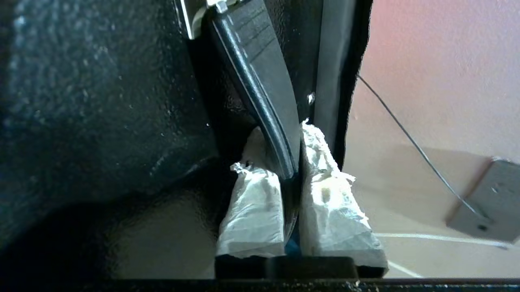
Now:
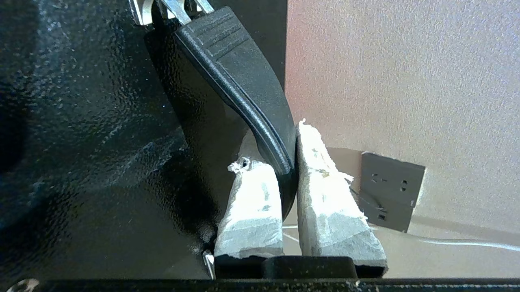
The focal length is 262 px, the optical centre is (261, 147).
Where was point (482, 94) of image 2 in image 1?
out of view
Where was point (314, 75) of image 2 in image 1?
out of view
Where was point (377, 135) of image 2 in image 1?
out of view
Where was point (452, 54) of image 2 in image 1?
out of view
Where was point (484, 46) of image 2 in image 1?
out of view
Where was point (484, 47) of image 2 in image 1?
out of view
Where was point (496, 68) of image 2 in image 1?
out of view
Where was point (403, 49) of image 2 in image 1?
out of view
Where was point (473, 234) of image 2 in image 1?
out of view
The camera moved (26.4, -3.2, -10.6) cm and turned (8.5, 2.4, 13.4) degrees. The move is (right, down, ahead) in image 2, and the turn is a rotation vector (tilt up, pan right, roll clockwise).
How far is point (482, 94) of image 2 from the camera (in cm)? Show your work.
In image 1: out of view, so can't triangulate
Depth ≈ 29.5 cm
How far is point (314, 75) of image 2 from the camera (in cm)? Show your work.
In image 1: out of view, so can't triangulate
Depth ≈ 36.9 cm
